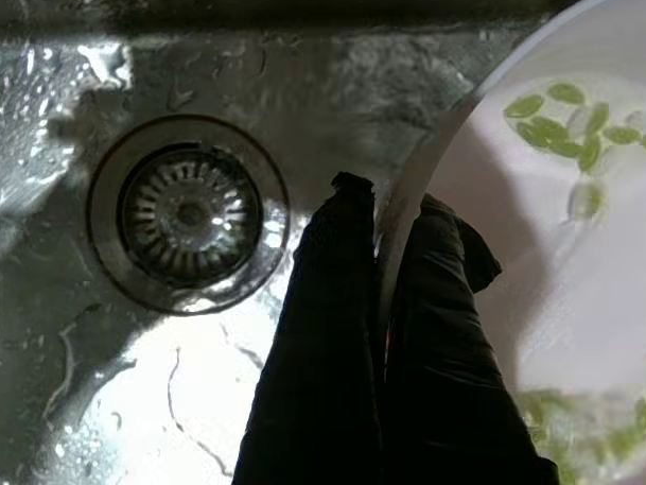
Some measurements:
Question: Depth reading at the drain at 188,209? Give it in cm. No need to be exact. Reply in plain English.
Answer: The distance from the camera to the drain at 188,209 is 40 centimeters.

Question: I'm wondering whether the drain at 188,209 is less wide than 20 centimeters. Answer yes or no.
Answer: yes

